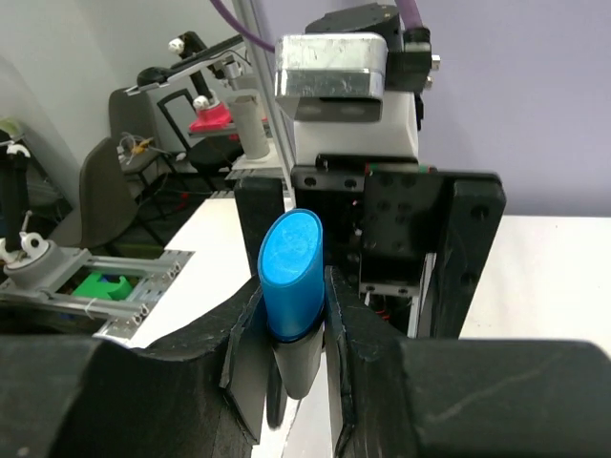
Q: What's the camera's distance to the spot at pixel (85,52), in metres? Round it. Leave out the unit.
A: 2.6
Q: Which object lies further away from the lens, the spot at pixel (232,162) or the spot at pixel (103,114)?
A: spot at pixel (103,114)
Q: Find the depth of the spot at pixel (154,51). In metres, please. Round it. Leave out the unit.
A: 2.5
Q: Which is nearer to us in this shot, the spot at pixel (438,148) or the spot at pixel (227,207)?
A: spot at pixel (438,148)
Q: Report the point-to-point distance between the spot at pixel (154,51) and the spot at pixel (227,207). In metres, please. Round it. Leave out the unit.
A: 2.0
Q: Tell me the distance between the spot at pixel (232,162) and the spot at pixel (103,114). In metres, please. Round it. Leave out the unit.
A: 1.6
